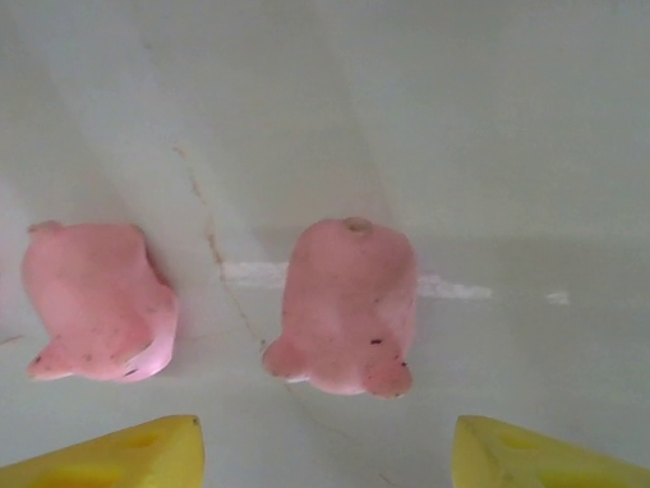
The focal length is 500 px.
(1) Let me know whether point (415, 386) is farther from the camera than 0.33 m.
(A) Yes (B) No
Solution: (B)
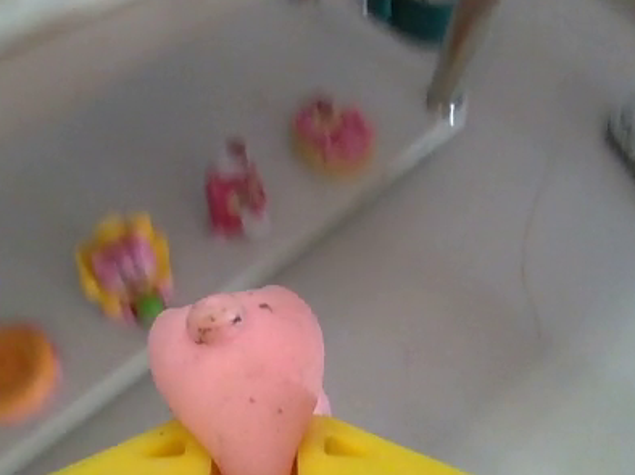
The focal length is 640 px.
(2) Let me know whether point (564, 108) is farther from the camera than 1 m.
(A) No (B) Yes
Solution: (A)
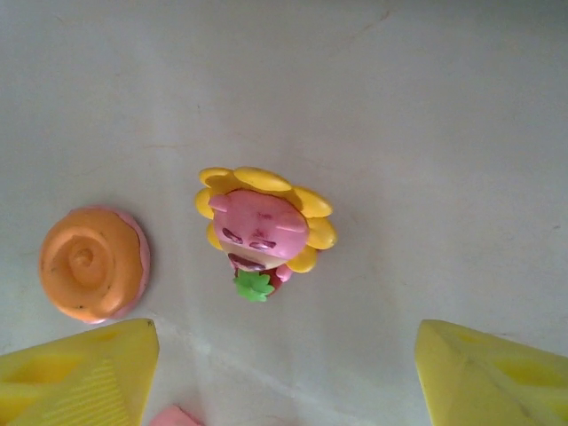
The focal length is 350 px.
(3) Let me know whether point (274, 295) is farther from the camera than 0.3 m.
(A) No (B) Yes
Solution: (A)
